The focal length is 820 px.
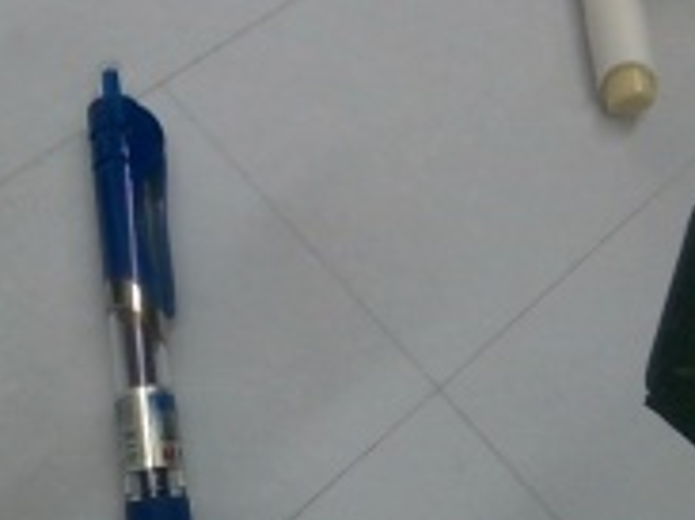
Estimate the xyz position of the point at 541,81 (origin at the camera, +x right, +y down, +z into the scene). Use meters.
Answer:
(0.045, -0.043, 0.214)

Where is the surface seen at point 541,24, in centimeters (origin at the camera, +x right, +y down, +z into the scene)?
(4.7, -5.9, 22.3)

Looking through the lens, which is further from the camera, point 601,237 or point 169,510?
point 601,237

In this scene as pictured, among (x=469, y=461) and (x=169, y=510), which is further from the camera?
(x=469, y=461)

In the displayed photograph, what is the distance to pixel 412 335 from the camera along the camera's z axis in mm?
175

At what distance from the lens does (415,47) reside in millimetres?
209

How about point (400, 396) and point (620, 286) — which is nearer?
point (400, 396)

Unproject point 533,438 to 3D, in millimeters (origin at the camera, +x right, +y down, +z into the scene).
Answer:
(36, 36, 173)

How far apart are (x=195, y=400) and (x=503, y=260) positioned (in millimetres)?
75

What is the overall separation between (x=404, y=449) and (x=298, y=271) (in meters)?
0.04

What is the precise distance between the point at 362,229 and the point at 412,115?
0.111 ft

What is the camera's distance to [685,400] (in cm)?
8.7

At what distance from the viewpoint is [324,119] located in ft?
0.64

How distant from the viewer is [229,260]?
17.2cm

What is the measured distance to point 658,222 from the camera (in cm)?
20.4

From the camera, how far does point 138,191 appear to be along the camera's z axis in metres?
0.17

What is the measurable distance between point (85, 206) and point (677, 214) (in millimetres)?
135

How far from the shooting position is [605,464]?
17.5cm

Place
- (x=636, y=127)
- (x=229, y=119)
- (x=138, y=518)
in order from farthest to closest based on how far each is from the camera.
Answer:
(x=636, y=127) > (x=229, y=119) > (x=138, y=518)

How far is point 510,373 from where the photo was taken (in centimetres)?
17.8

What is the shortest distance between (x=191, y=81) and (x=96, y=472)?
0.09 meters

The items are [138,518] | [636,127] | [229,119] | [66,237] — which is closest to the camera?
[138,518]

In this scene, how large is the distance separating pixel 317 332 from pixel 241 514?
4.0cm
